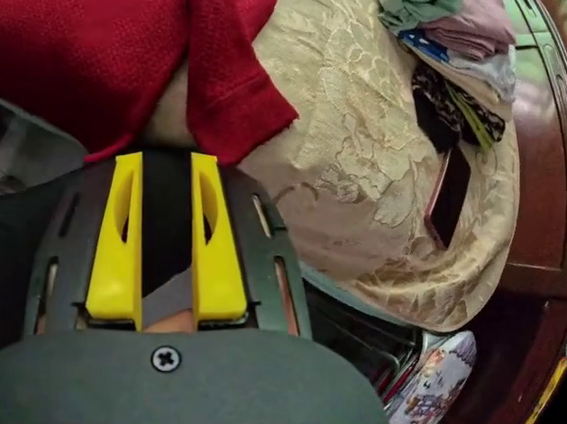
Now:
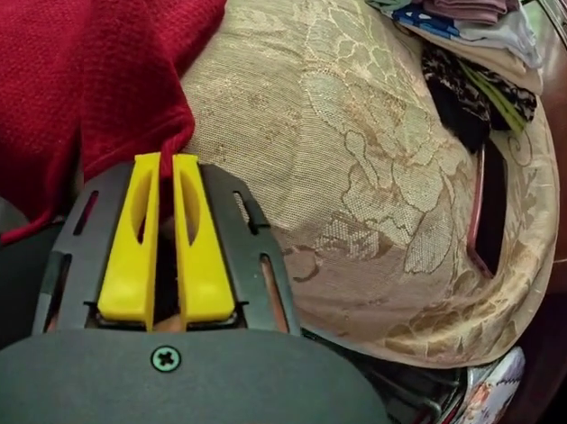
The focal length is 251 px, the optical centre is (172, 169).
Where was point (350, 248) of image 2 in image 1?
[337, 191]
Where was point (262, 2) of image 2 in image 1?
[300, 5]
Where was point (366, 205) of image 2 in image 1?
[351, 165]
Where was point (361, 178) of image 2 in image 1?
[350, 146]
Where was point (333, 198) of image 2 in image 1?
[330, 154]
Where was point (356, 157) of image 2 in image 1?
[349, 131]
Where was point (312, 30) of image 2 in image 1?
[333, 35]
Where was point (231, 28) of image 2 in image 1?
[276, 23]
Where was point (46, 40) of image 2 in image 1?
[131, 2]
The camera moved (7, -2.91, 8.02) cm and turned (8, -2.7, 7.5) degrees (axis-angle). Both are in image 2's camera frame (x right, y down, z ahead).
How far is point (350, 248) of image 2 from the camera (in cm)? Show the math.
Match in image 1: (337, 191)
Lens distortion: too large to triangulate
Estimated depth ≈ 16.8 cm
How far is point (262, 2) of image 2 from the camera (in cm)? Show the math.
Match in image 1: (300, 5)
Lens distortion: too large to triangulate
Estimated depth ≈ 24.7 cm
